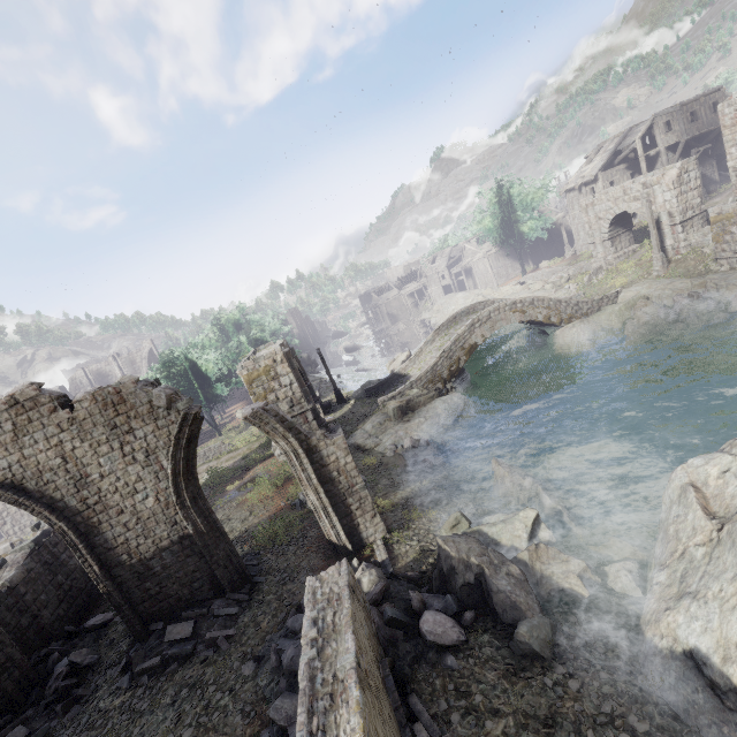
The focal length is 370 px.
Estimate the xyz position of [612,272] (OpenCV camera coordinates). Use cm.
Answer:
(2078, -820, 3144)

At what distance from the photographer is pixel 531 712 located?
6203mm

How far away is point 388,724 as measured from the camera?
17.4 feet

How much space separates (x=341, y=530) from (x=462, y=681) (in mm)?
5099

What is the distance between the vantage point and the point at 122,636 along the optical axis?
37.0 feet

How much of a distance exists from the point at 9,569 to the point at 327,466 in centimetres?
1135

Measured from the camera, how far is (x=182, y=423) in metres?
9.67

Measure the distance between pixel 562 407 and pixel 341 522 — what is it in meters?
13.7

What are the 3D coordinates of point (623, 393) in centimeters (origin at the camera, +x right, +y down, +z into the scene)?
(1268, 123, 1831)

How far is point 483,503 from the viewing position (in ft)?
43.7

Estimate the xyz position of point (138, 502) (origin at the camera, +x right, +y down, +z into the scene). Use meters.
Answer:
(-6.11, 3.57, 9.80)

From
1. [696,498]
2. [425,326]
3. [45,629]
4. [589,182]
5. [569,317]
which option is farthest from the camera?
[425,326]

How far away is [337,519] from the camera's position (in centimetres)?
1114

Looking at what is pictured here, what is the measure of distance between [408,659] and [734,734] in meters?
5.00

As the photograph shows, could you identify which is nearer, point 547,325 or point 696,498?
point 696,498

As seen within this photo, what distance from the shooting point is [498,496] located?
1370 cm

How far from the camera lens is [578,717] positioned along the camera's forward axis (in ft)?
19.5

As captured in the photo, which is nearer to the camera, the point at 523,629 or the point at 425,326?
the point at 523,629

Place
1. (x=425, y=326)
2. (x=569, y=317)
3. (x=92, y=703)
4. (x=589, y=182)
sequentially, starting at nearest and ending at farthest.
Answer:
1. (x=92, y=703)
2. (x=569, y=317)
3. (x=589, y=182)
4. (x=425, y=326)

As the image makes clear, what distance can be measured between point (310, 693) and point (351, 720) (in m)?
1.10

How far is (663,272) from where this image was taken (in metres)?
26.4

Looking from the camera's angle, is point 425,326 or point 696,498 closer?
point 696,498

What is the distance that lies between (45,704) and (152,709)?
144 inches
